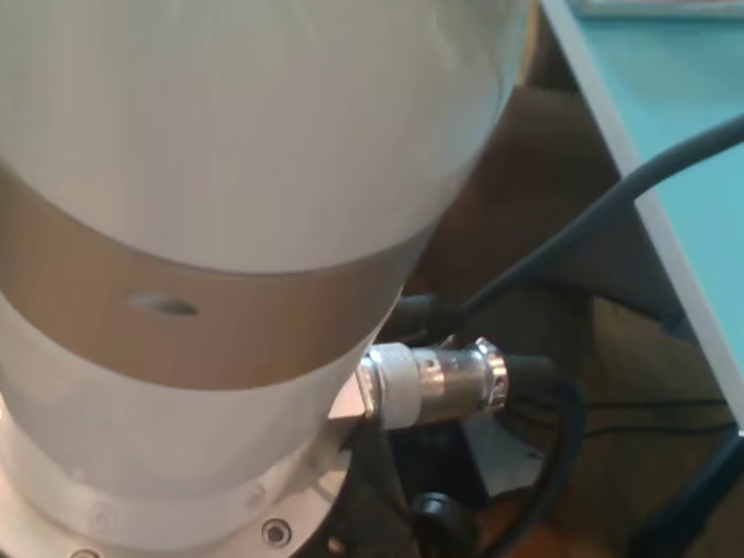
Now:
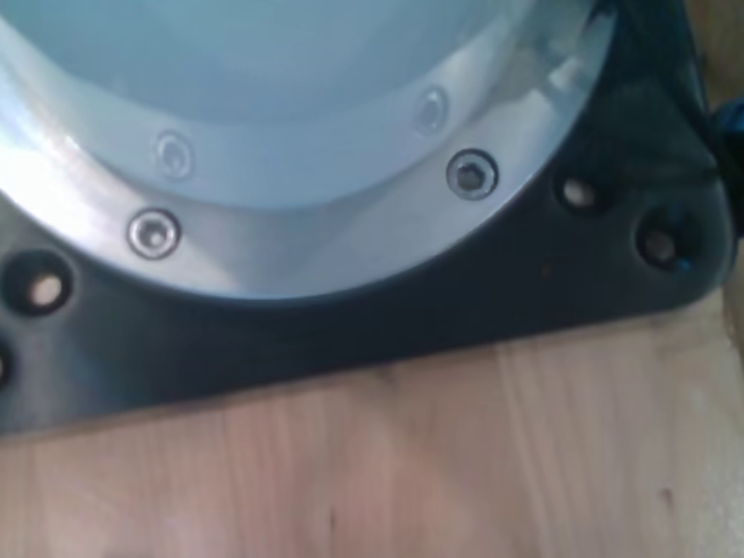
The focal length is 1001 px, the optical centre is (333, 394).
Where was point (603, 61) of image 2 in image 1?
[346, 475]
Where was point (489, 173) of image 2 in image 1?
[286, 532]
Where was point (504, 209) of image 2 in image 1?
[294, 554]
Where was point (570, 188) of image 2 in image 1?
[331, 542]
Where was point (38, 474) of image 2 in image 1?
out of view
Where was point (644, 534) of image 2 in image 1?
out of view
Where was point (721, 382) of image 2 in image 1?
out of view
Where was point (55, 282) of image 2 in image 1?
out of view
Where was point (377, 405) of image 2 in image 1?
out of view
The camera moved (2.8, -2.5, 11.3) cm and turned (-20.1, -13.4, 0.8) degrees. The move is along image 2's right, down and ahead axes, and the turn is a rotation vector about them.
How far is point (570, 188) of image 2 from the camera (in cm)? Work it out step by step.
Same point in image 1: (331, 542)
Lens distortion: small
Without the rotation = (331, 542) rotated by (20.1, 13.4, -0.8) degrees = (573, 183)
Disparity in y = 183 − 188 = -5 px, too small to triangulate
Estimated depth ≈ 16.4 cm
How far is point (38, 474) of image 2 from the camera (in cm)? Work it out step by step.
Same point in image 1: out of view, so can't triangulate
Estimated depth ≈ 17.8 cm
